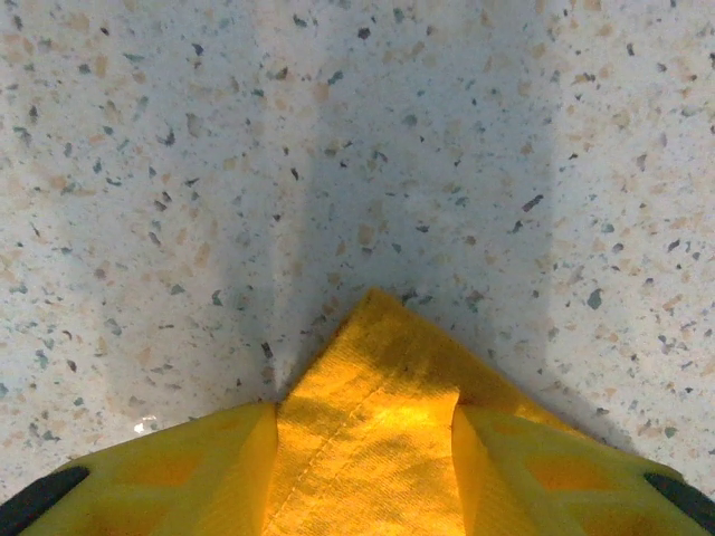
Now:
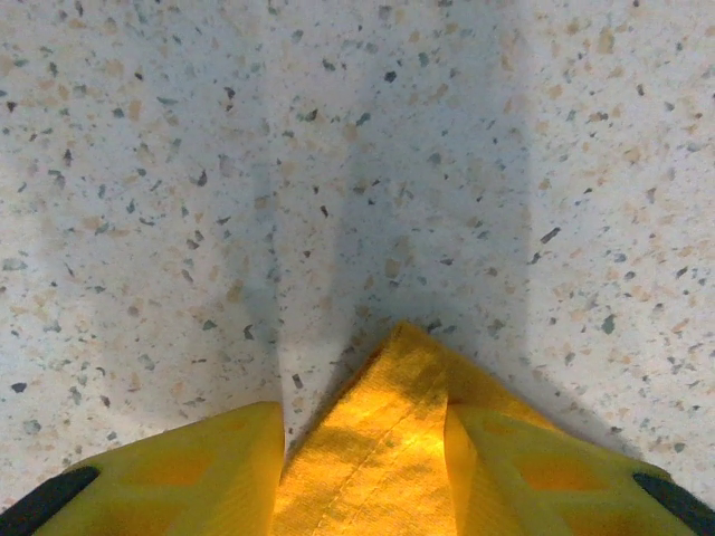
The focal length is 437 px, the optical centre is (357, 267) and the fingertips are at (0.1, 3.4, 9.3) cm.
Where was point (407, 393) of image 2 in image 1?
[376, 365]
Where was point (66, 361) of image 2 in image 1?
[32, 323]
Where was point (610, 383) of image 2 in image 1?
[596, 361]
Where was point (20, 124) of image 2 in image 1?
out of view
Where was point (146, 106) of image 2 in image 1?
[113, 62]
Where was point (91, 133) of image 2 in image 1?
[56, 89]
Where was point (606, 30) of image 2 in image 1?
out of view
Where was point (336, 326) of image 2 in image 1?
[307, 294]
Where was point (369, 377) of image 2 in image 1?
[337, 347]
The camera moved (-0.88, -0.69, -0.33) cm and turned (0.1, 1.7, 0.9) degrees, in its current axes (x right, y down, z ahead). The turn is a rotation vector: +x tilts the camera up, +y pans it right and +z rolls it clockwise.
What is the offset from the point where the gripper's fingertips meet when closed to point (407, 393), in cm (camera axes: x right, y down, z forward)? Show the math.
Match in image 1: (376, 365)
Lens distortion: small
Without the rotation = (376, 365) rotated by (-0.1, -1.7, -0.9) degrees = (365, 366)
Parallax in x = 365 - 407 = -42 px
Pixels from centre = 365 - 357 = 8 px
Depth = (focal length · move right - pixels from centre · move ahead) / parallax = (437 · (-0.88) - 8 · (-0.33)) / (-42) = (-384.56 - (-2.64)) / (-42) = -381.92 / (-42) = 9.1 cm
Right of the camera = (x - centre x) · depth / focal length = (407 - 357) · 9.1 / 437 = 1.0 cm
Down from the camera = (y - centre y) · depth / focal length = (393 - 267) · 9.1 / 437 = 2.6 cm
Offset = (right, down, depth) - fingertips = (1.0, 2.6, 9.1) - (0.1, 3.4, 9.3) = (0.9, -0.8, -0.2) cm
Would closing now pinch that exact spot? yes
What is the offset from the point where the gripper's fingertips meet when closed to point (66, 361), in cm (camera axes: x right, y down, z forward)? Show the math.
Match in image 1: (32, 323)
Lens distortion: small
Without the rotation = (32, 323) rotated by (-0.1, -1.7, -0.9) degrees = (12, 330)
Parallax in x = 12 - 66 = -54 px
Pixels from centre = 12 - 357 = -345 px
Depth = (focal length · move right - pixels from centre · move ahead) / parallax = (437 · (-0.88) - (-345) · (-0.33)) / (-54) = (-384.56 - 113.85) / (-54) = -498.41 / (-54) = 9.2 cm
Right of the camera = (x - centre x) · depth / focal length = (66 - 357) · 9.2 / 437 = -6.1 cm
Down from the camera = (y - centre y) · depth / focal length = (361 - 267) · 9.2 / 437 = 2.0 cm
Offset = (right, down, depth) - fingertips = (-6.1, 2.0, 9.2) - (0.1, 3.4, 9.3) = (-6.2, -1.4, -0.1) cm
Would closing now pinch that exact spot? no
